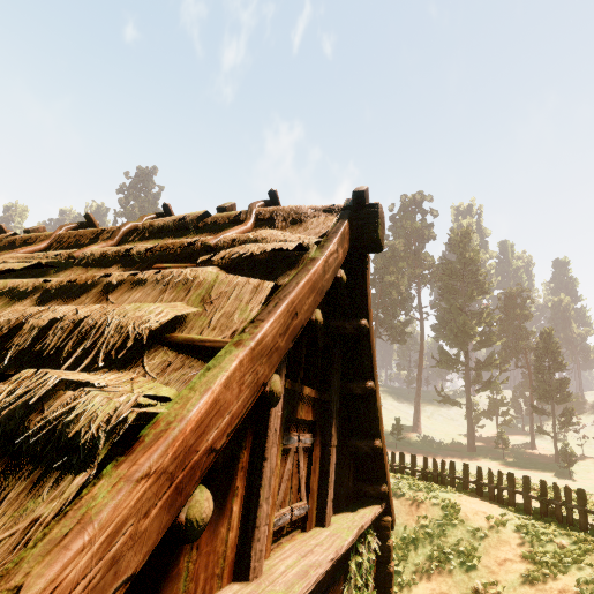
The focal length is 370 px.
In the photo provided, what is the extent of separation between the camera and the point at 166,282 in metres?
3.01

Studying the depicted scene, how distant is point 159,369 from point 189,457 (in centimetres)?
70

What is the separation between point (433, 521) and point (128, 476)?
52.7ft

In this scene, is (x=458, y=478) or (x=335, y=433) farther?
(x=458, y=478)

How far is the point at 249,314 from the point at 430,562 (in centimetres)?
1438

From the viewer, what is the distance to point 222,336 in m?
2.44

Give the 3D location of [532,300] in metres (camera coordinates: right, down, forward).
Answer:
(36.35, 0.50, 54.35)

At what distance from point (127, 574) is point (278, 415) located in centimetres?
220

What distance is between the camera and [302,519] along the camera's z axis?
4471 mm

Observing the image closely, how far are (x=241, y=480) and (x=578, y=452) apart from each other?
66.6 m

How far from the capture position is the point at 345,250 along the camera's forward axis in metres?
4.37

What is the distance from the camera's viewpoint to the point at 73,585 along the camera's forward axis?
112 centimetres

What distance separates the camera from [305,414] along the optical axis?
14.7ft

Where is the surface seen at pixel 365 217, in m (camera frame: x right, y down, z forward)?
(0.91, -1.05, 4.79)

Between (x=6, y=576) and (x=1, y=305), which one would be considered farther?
(x=1, y=305)

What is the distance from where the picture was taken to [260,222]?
5096 mm

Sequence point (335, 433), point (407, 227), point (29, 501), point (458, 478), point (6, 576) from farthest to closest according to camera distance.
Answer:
point (407, 227), point (458, 478), point (335, 433), point (29, 501), point (6, 576)

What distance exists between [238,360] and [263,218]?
3389 millimetres

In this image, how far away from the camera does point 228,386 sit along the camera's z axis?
1.91 m

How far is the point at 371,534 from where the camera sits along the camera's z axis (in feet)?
19.0

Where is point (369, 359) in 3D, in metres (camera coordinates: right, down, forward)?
(1.14, 0.96, 5.65)

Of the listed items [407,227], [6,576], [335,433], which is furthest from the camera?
[407,227]

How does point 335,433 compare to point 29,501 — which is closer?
point 29,501
